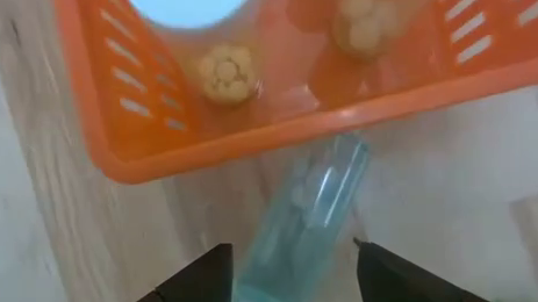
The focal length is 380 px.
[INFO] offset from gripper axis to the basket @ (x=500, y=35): Right by 2.2 inches / up by 2.4 inches
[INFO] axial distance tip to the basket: 0.7 inches
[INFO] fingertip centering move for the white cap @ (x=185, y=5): Left by 0.9 inches / up by 2.5 inches
